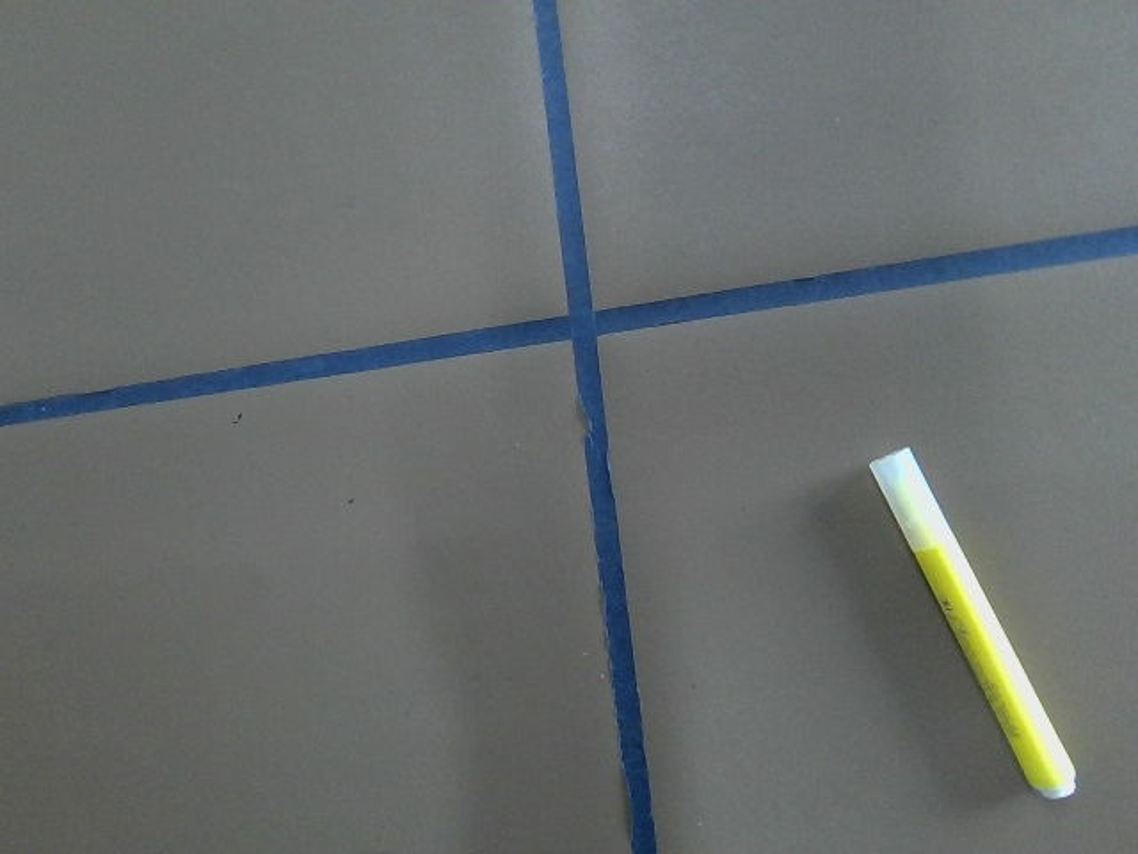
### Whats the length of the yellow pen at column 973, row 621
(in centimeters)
Around 13.4 cm, longest side.

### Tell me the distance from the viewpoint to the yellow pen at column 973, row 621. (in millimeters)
Its depth is about 294 mm.

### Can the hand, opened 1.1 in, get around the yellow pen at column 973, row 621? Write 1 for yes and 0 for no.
1

